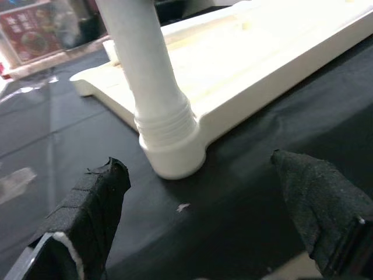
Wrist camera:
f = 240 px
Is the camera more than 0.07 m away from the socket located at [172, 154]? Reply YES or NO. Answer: YES
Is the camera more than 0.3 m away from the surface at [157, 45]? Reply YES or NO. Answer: NO
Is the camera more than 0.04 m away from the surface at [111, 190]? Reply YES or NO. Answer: YES
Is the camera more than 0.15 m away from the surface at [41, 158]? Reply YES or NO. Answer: YES
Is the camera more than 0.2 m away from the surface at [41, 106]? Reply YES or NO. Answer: YES
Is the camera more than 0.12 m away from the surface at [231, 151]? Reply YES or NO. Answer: YES
